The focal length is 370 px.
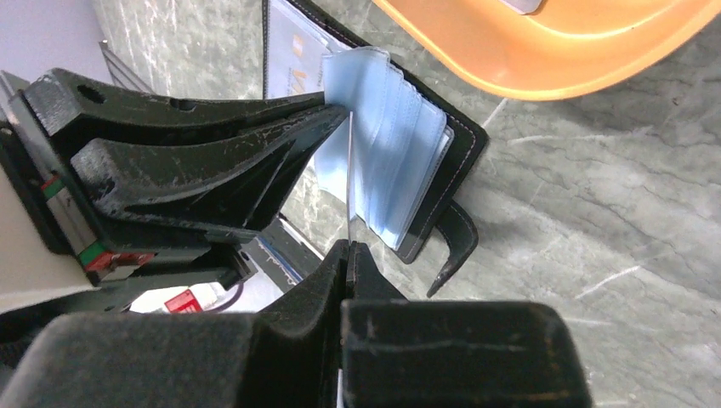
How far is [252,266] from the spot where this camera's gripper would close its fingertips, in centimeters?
6.2

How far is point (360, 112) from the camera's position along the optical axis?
0.19 meters

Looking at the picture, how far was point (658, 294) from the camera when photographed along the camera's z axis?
0.13 metres

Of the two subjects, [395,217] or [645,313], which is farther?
[395,217]

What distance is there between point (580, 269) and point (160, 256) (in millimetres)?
157

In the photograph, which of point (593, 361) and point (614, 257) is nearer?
point (614, 257)

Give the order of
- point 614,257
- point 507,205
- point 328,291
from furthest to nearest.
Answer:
point 507,205
point 614,257
point 328,291

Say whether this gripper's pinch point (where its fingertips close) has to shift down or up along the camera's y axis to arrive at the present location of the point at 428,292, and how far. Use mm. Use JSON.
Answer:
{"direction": "down", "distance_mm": 37}

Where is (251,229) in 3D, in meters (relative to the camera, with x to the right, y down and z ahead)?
(-0.056, 0.013, 0.178)

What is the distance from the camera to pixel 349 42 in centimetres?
18.1

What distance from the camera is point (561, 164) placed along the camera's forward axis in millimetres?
134

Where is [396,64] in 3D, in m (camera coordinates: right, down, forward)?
(0.014, -0.064, 0.170)

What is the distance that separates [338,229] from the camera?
276mm

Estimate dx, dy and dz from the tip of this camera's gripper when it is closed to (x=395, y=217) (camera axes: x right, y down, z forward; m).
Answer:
(0.021, -0.011, 0.054)

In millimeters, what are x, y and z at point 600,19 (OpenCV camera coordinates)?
(66, -52, 104)

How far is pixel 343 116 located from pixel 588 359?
161 mm

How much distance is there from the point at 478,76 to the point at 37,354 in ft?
0.32

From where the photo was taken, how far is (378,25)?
16.9 cm

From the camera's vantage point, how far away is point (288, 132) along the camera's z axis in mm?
164

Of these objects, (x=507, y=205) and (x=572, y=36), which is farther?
(x=507, y=205)

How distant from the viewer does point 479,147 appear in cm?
15.4

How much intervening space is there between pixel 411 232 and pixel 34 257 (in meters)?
0.16

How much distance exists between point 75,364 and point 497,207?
15.7 cm

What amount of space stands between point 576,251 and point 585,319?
3.3cm

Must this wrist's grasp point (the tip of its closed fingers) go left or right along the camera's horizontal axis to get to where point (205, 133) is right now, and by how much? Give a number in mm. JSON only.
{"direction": "left", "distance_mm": 58}

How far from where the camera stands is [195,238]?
140 millimetres

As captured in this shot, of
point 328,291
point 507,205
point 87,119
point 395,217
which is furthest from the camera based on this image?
point 395,217
